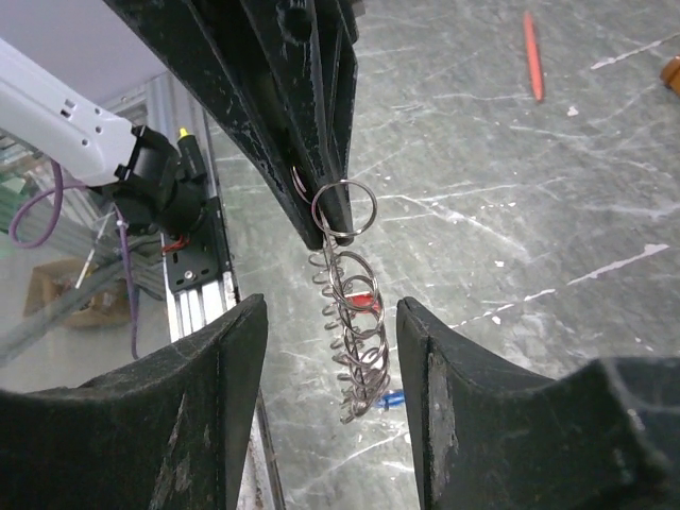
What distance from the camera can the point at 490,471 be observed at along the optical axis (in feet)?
0.20

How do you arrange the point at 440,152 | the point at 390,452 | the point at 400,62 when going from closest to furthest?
the point at 390,452, the point at 440,152, the point at 400,62

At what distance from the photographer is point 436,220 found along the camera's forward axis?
1.530 ft

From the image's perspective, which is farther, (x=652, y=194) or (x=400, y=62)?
(x=400, y=62)

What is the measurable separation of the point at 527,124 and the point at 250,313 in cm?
45.9

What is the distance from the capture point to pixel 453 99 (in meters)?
0.52

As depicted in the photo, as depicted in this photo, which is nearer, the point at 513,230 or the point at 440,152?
the point at 513,230

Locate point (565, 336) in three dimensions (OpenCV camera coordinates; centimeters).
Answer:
(20.4, 7.9, 38.9)

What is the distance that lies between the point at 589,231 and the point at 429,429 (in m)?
0.40

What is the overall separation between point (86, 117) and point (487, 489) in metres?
0.43

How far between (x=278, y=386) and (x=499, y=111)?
1.331 ft

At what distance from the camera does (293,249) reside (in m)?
0.50

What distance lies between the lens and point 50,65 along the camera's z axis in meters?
0.62

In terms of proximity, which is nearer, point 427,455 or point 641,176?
point 427,455

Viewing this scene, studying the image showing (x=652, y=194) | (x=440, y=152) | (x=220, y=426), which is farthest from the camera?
(x=440, y=152)

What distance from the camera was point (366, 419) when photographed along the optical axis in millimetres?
407

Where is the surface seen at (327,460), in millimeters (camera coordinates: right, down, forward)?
(-20, 202, 402)

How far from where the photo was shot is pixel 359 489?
0.39m

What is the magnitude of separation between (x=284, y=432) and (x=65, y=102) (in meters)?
0.37

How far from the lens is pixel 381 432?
39.9 centimetres

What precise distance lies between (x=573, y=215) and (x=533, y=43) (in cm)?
23.9

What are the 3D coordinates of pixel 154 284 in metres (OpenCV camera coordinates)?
(-0.253, 0.042, 0.544)

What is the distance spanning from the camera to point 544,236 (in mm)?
429
